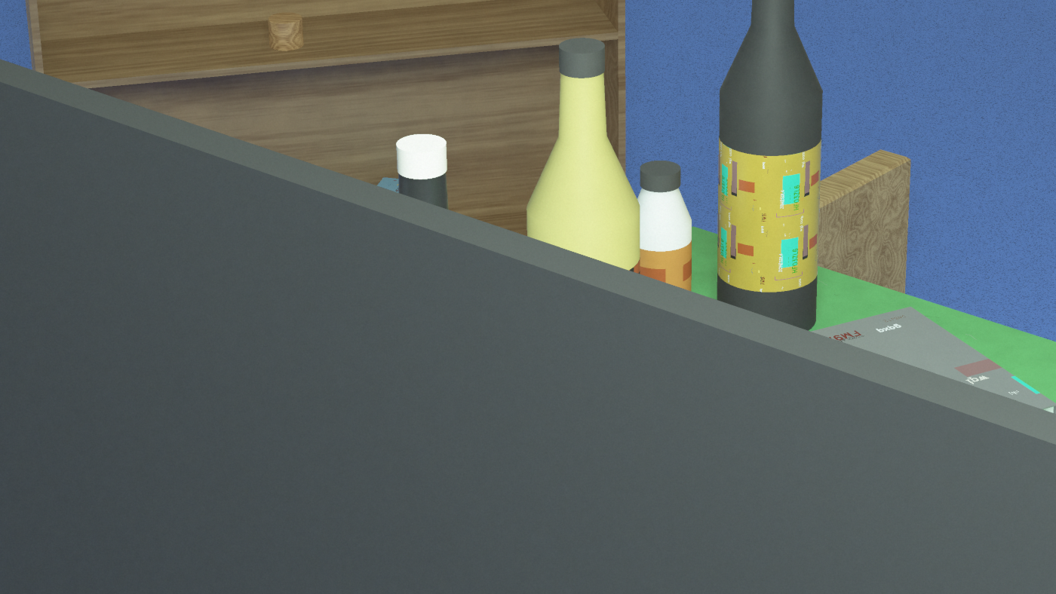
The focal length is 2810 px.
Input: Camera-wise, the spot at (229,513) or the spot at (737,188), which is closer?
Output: The spot at (229,513) is closer to the camera.
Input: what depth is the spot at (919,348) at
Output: Looks like 2.06 metres.
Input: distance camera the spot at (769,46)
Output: The depth is 2.04 metres.
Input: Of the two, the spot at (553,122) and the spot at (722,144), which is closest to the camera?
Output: That would be the spot at (722,144).
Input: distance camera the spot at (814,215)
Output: Somewhere near 2.09 metres.
